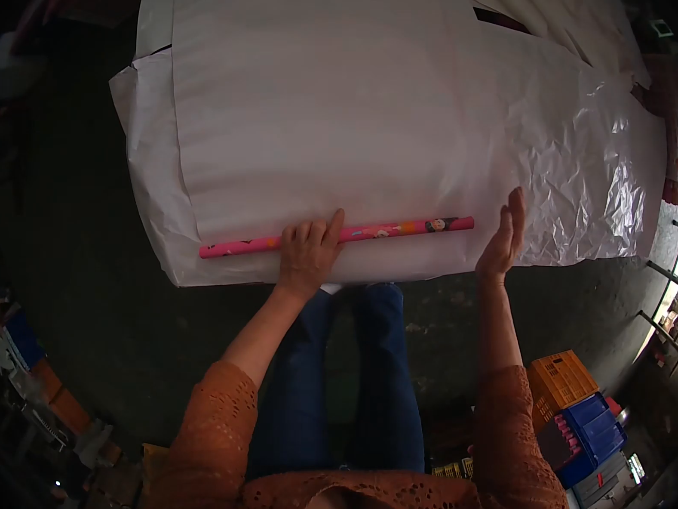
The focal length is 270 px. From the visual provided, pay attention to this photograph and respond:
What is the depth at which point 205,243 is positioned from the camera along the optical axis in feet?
1.388

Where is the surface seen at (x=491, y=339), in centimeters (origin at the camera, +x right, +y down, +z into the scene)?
(21.5, 12.0, 31.5)

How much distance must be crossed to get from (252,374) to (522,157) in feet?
1.802

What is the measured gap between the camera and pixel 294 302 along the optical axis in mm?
393

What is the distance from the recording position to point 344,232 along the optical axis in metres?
0.399

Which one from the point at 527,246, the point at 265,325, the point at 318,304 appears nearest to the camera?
the point at 265,325

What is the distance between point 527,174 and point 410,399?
526 mm

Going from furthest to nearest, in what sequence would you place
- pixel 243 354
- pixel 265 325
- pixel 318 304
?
pixel 318 304 > pixel 265 325 > pixel 243 354

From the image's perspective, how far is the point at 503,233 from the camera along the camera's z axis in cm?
32.3

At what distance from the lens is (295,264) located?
38.6 cm

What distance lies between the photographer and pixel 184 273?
45.0 cm

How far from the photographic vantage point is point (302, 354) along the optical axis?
599 millimetres

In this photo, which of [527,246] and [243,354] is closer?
[243,354]

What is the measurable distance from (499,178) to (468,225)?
0.345 ft

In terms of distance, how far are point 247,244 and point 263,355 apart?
0.179 m

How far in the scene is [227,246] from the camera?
412mm

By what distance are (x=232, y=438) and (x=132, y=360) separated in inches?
64.15

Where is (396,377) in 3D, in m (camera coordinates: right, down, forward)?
(0.137, 0.293, 0.570)

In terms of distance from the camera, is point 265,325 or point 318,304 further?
point 318,304

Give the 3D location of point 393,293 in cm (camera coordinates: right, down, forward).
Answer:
(18.0, 13.1, 85.8)

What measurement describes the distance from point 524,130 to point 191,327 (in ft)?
5.681

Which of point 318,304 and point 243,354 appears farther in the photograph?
point 318,304

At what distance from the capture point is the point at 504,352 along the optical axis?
299mm
